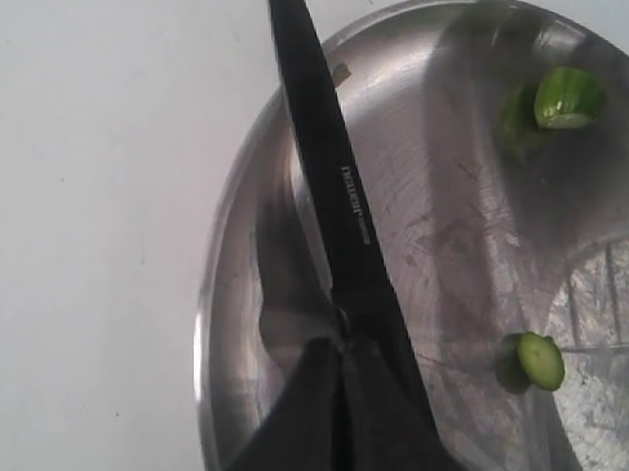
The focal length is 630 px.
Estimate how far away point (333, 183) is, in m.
0.159
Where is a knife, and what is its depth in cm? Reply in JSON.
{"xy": [362, 290], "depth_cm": 15.2}
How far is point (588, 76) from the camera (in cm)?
25.3
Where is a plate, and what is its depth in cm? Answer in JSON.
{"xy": [602, 245], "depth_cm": 26.7}
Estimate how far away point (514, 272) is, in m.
0.239
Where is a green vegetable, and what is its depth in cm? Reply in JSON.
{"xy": [571, 97], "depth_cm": 24.9}
